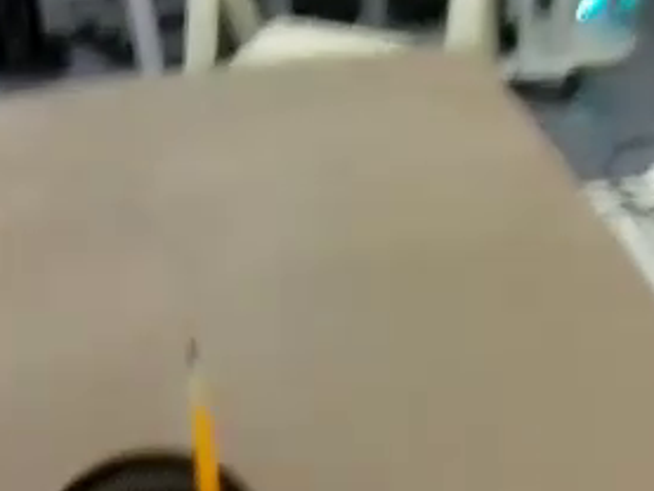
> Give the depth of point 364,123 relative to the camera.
0.69 metres or so.
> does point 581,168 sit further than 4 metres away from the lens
no
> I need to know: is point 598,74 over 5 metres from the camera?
no
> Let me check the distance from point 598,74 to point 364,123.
Around 2.32 metres, point to point.
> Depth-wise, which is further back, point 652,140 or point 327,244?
That would be point 652,140.
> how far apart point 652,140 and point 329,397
They're about 2.22 metres apart.
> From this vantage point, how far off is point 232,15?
Around 1.29 metres.
